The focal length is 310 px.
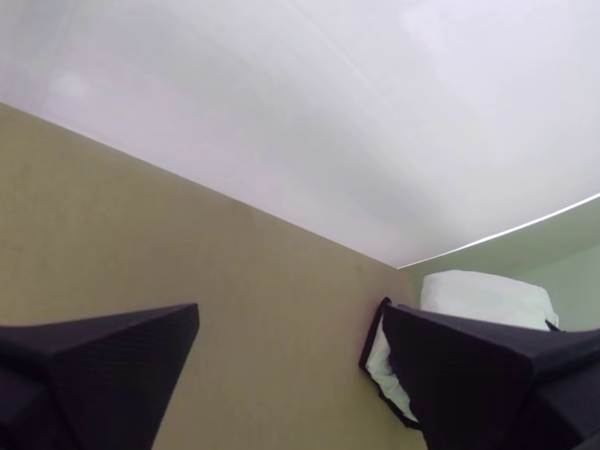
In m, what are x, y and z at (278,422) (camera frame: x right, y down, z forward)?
(-0.027, 0.260, 0.351)

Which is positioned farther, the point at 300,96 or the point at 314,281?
the point at 314,281

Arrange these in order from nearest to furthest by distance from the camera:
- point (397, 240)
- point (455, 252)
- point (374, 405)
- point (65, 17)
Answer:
point (65, 17) → point (374, 405) → point (397, 240) → point (455, 252)

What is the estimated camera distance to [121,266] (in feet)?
0.908

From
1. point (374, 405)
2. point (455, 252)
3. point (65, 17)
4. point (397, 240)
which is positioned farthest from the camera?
point (455, 252)

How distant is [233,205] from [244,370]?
0.223 meters

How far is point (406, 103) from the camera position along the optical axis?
17.44 inches

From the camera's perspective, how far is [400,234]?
0.892 metres

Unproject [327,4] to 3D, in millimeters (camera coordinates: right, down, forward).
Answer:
(33, -255, 294)

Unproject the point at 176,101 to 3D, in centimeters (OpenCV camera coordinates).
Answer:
(-17.4, -17.8, 39.5)

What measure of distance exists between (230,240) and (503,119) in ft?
1.722

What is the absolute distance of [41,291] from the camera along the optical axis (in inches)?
7.95

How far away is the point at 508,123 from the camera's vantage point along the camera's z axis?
0.477 m

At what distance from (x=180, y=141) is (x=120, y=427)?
1.562ft

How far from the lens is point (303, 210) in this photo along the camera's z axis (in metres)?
0.713

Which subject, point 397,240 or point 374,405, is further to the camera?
point 397,240

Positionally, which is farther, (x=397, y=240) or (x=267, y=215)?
(x=397, y=240)

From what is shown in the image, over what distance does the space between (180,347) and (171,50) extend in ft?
1.205

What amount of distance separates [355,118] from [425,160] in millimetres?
200

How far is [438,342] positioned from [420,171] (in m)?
0.599

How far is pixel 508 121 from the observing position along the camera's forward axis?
0.473 m

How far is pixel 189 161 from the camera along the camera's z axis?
0.512 m

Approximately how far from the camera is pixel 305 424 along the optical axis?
0.382 meters
